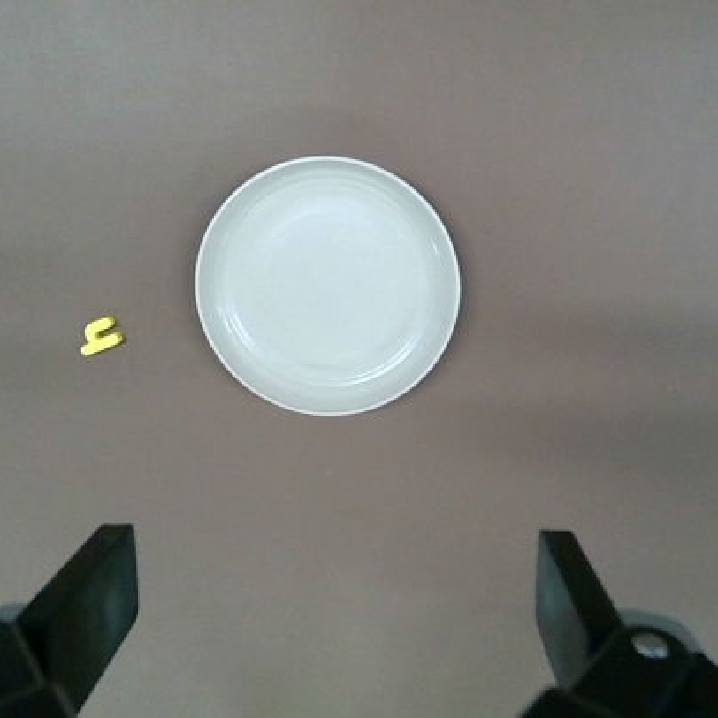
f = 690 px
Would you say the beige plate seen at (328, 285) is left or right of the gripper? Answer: left
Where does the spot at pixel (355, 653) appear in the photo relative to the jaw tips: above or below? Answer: below
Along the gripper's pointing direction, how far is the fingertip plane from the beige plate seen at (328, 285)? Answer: 37.4 cm
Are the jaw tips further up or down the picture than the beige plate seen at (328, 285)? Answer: down
